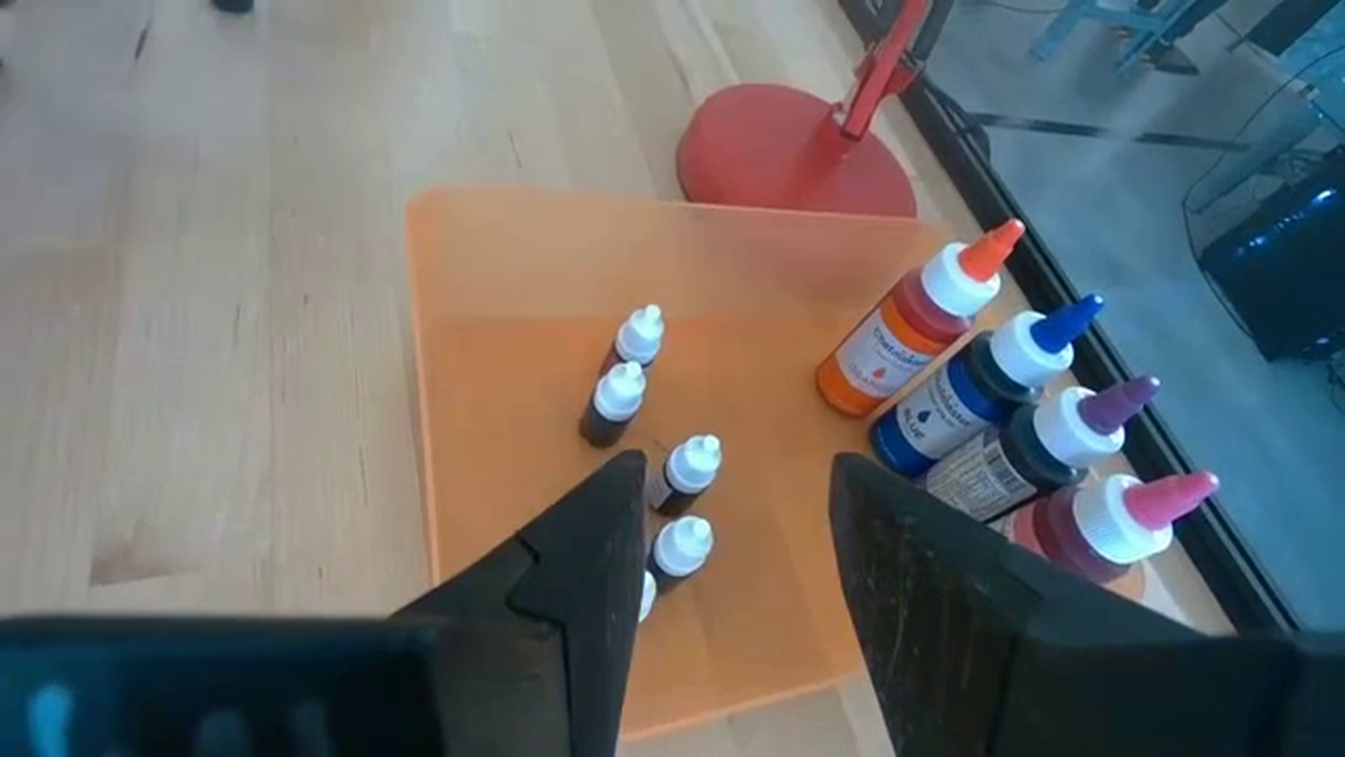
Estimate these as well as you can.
Does the orange-capped food coloring bottle @ 927,308 sit sideways between the dark food coloring bottle @ 675,486 and the image's left edge?
(A) no
(B) yes
(A)

Poking the orange-capped food coloring bottle @ 927,308 so it moves toward the image's vertical centre line: right or left side?
(A) right
(B) left
(A)

